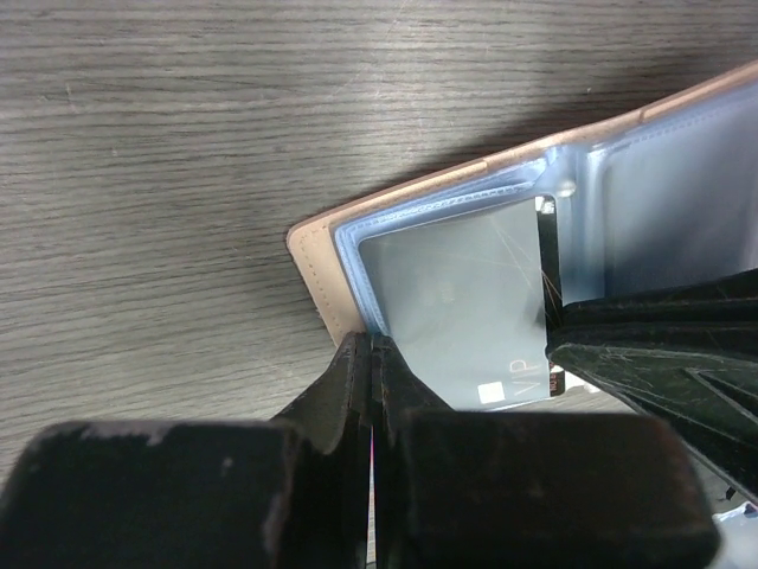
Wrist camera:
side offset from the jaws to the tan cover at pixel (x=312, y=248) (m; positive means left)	+0.015
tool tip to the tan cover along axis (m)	0.009
